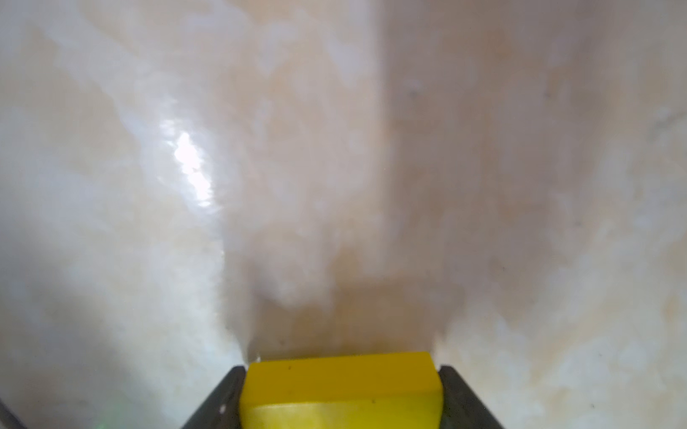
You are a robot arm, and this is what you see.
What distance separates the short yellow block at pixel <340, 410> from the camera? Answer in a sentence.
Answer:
I'd say 3.2 inches.
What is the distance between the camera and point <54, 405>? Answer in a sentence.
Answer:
It's 3.8 inches away.
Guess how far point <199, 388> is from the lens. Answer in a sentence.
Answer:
It's 4.0 inches away.
